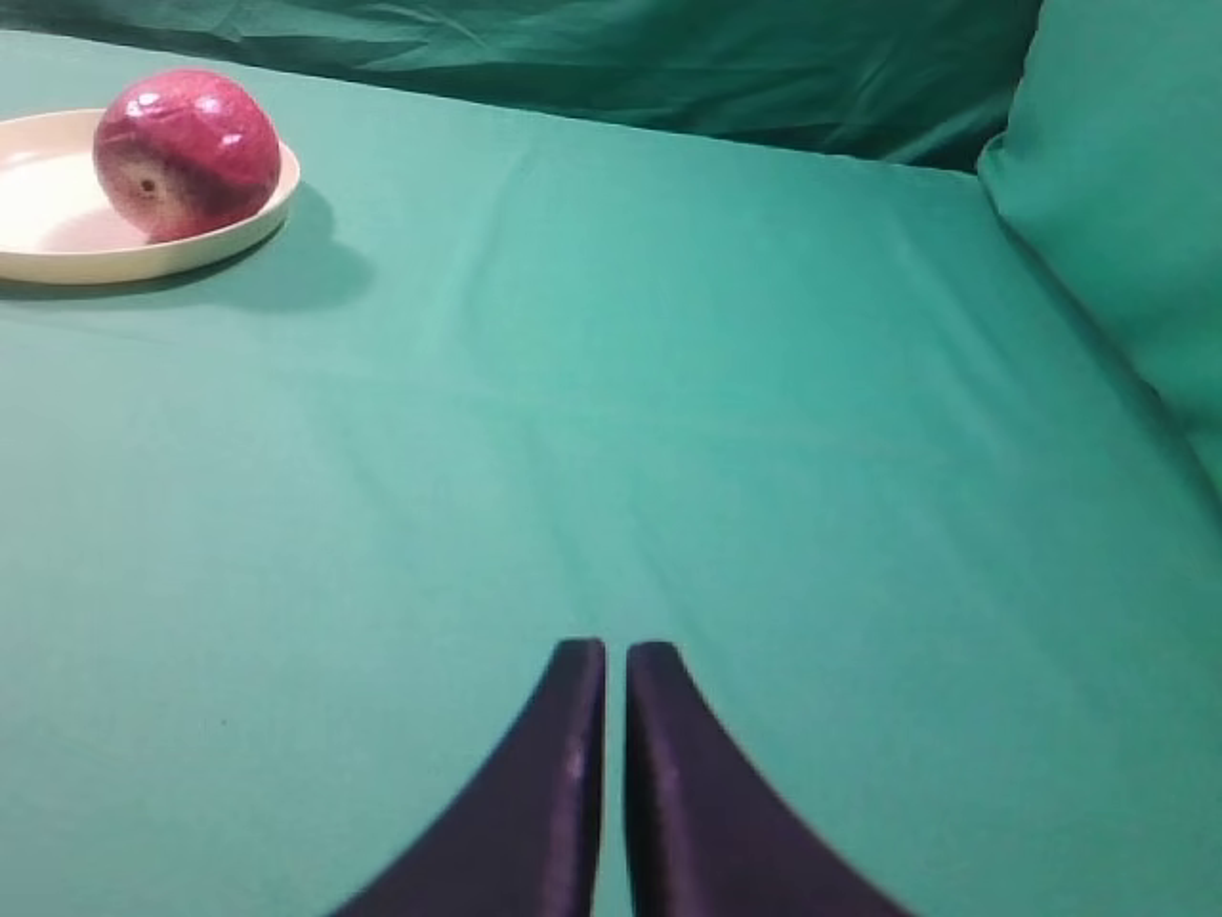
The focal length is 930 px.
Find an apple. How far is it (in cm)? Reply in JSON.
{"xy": [184, 144], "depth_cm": 43.7}
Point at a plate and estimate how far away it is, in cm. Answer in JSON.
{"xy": [62, 230], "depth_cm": 46.9}
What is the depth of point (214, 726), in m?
0.264
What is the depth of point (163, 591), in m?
0.300
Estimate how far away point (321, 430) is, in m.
0.372
